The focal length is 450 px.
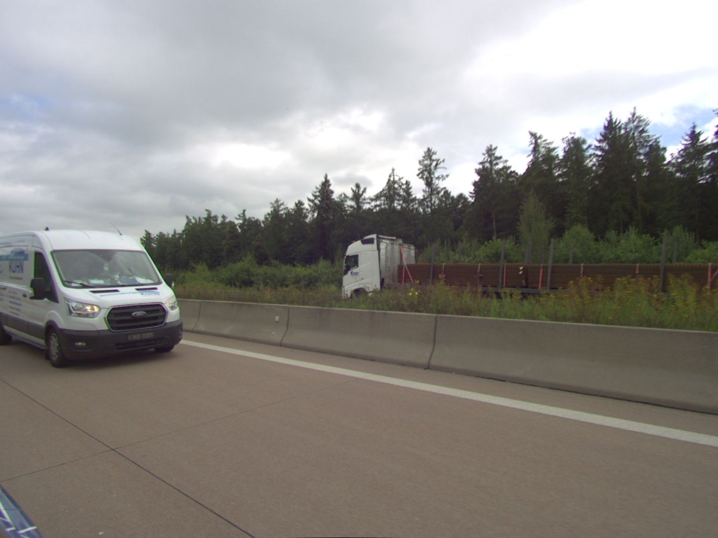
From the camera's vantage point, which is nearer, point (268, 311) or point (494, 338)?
point (494, 338)

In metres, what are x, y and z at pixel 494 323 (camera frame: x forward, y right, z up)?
(6.45, 1.94, -0.75)

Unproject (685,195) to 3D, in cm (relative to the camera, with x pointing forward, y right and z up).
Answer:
(6809, 4866, 1060)

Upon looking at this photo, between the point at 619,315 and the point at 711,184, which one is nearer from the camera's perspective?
the point at 619,315

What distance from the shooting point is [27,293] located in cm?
956

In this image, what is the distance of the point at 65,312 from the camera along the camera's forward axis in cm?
981

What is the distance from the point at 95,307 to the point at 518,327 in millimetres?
9431

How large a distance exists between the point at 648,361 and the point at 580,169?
7109 cm

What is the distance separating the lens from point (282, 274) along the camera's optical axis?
2866 inches

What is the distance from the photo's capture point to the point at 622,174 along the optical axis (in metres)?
66.8

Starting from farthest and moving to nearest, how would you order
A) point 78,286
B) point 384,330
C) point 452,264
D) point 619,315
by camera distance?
point 452,264 > point 78,286 > point 384,330 > point 619,315

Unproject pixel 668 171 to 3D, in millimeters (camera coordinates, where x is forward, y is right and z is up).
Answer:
(62114, 42110, 12952)

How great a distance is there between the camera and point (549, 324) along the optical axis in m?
5.98

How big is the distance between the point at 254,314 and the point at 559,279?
11881mm

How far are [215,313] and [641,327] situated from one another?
29.2ft

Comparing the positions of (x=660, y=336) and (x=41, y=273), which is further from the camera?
(x=41, y=273)

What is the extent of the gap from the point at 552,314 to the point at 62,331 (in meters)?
9.96

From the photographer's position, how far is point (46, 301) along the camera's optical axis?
31.9 ft

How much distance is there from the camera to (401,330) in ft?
24.4

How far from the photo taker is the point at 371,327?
7.90 metres

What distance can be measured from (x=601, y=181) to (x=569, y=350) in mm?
78485

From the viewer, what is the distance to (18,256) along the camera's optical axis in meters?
10.5

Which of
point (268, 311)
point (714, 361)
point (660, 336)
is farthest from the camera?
point (268, 311)
